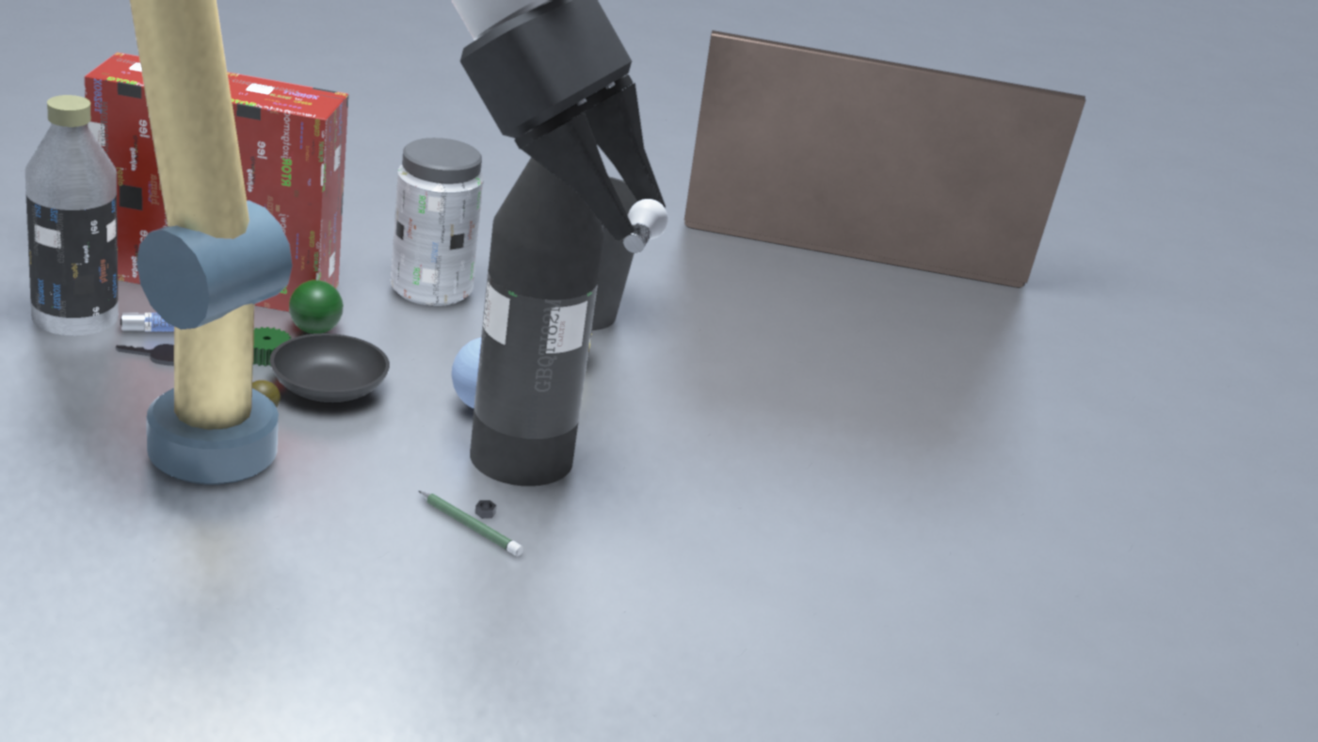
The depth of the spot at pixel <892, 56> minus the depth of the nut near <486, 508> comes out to 1046 millimeters.
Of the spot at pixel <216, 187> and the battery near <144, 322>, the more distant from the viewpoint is the battery near <144, 322>.
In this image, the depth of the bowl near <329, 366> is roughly 1309 millimeters.
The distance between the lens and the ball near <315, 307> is 1333 millimeters.
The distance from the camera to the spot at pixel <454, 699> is 1001 millimeters.
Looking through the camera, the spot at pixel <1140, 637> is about 1152 millimeters away.
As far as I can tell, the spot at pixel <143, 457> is 1175 millimeters from the camera.
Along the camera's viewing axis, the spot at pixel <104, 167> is 1265 millimeters out.
